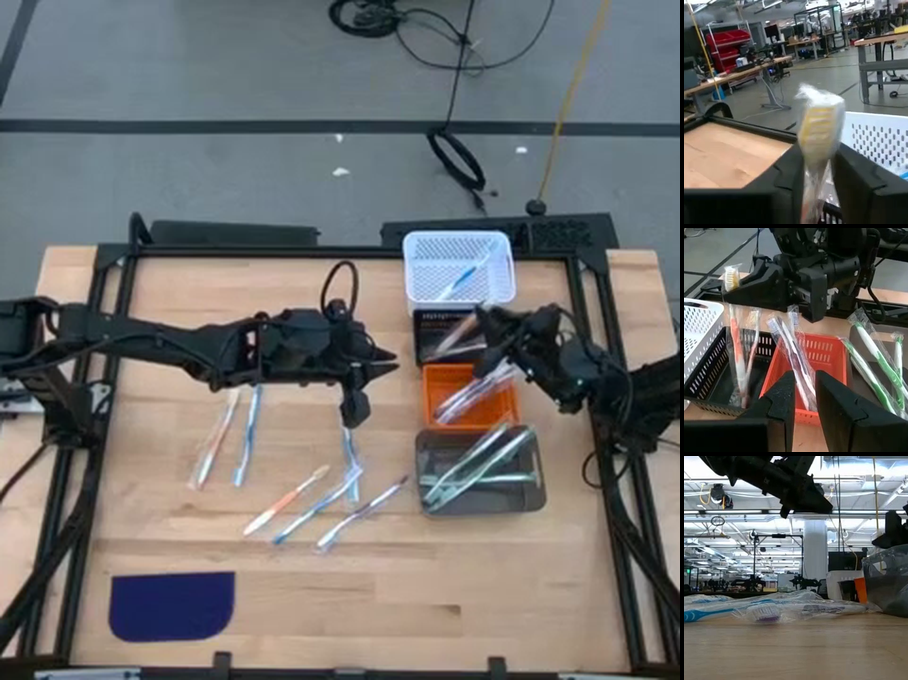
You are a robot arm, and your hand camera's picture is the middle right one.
The separation between the fingertips and the grey bin at column 877, row 367 measures 25 centimetres.
The side-to-side move that centers the gripper on the black bin at column 719, row 367 is 13 centimetres to the left.
The horizontal offset in the image from the tool tip to the orange bin at column 829, row 360 is 7 centimetres to the right.
